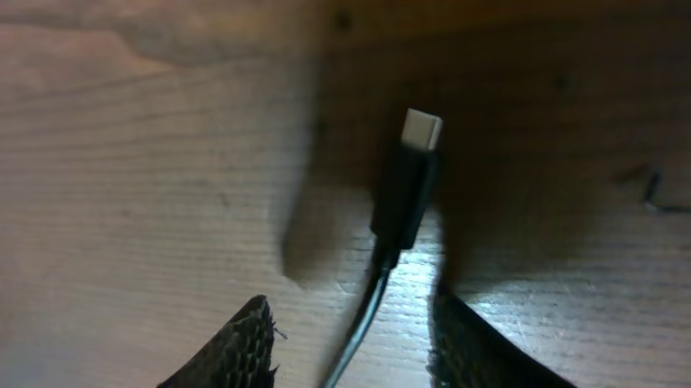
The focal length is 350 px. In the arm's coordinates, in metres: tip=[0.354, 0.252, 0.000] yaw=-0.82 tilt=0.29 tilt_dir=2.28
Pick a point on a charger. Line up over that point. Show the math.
Charger: at (409, 183)
Going straight down, the gripper lands at: (350, 300)
Offset right in the image ≈ 0.014 m
Offset up in the image ≈ 0.040 m
Image right, in the arm's axes = (cos(yaw), sin(yaw)) = (cos(-0.82), sin(-0.82)) = (0.682, -0.731)
Image up, in the arm's axes = (-sin(yaw), cos(yaw)) = (0.731, 0.682)
Move = offset right × image right + offset up × image up = 0.014 × (0.682, -0.731) + 0.040 × (0.731, 0.682) = (0.039, 0.017) m
Goal = tip + move = (0.354, 0.252) + (0.039, 0.017) = (0.393, 0.269) m
Length of the move = √(0.039² + 0.017²) = 0.043 m
Lined up to begin with (within 0.02 m)? 0.043 ≥ 0.02, so no
